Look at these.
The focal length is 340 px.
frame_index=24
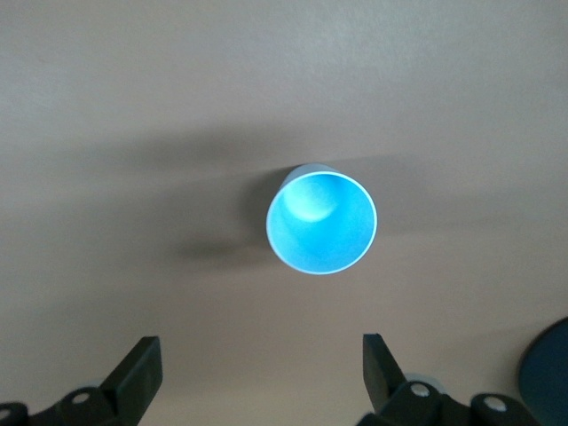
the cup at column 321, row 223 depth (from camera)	311 millimeters
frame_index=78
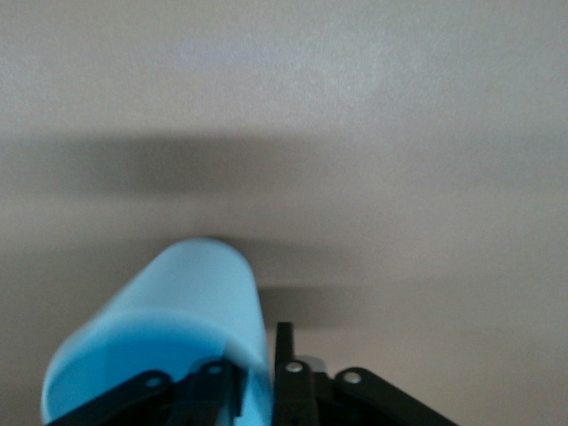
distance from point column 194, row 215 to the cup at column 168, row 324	74 millimeters
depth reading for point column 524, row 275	196 millimeters
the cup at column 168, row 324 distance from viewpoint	115 millimeters
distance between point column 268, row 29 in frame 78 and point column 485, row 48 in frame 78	102 millimeters
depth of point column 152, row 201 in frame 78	175 millimeters
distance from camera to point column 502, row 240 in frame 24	328 millimeters
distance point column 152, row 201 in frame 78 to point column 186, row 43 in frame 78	78 millimeters
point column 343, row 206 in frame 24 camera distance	302 millimeters
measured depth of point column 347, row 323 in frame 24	360 millimeters
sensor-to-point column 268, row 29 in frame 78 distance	155 millimeters
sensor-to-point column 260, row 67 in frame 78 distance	159 millimeters
